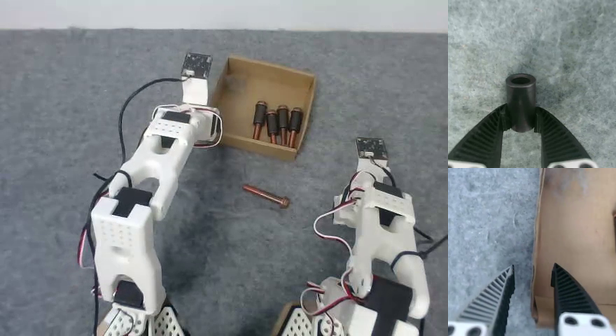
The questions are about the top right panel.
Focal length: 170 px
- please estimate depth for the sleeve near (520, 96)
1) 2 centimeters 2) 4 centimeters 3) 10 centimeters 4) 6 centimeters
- 3
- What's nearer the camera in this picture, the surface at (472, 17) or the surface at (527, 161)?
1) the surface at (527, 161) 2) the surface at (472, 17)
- 2
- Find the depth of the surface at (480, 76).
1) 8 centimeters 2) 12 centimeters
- 2
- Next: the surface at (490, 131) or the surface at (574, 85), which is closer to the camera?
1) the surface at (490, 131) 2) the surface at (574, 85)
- 1
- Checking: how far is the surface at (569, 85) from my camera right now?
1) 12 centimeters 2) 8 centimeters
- 1
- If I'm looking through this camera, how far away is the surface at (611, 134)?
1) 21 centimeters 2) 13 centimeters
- 2
